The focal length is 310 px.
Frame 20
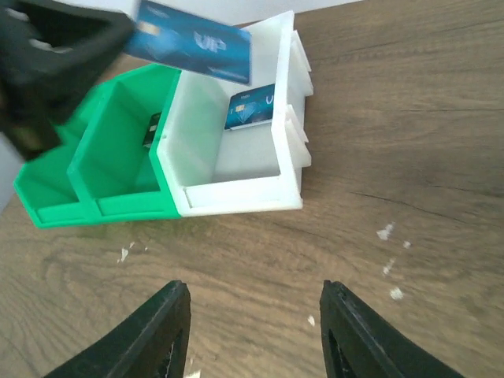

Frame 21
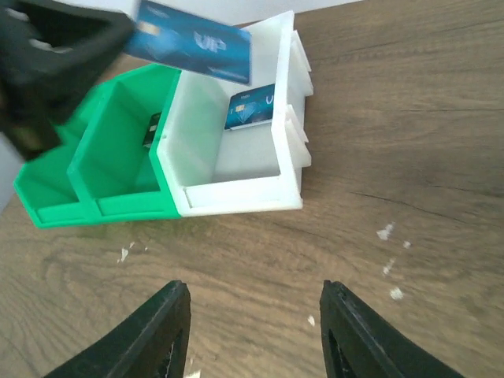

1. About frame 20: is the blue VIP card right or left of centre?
left
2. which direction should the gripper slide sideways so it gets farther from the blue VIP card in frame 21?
right
